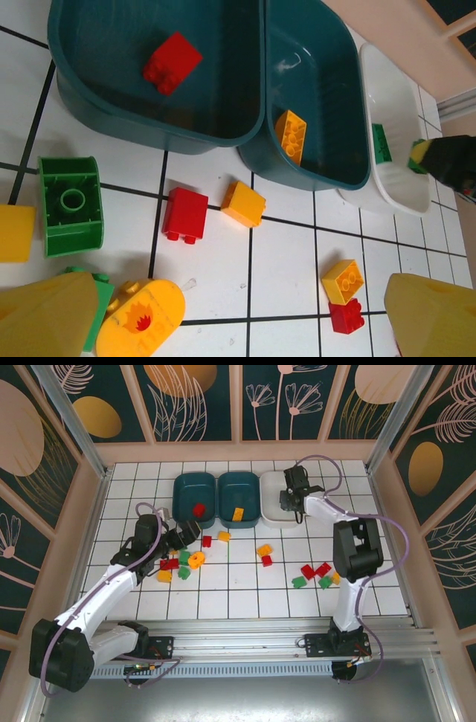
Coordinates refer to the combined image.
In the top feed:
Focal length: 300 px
* **remaining end effector advance to the upturned green brick near (x=70, y=204):** 8.9cm
* **left/right shift for the red lego near (x=172, y=61):** Left 5.8cm
* **hand-cam up/down offset from the gripper's centerline to the red lego near (x=172, y=61):** Up 5.2cm
* **TCP approach distance the yellow lego near (x=290, y=135):** 26.1cm
* **L/R offset from the fingertips to the yellow lego near (x=290, y=135):** Right 6.0cm
* **lateral move to align with the upturned green brick near (x=70, y=204):** Left 10.6cm
* **the red lego near (x=172, y=61) depth value:** 25.3cm
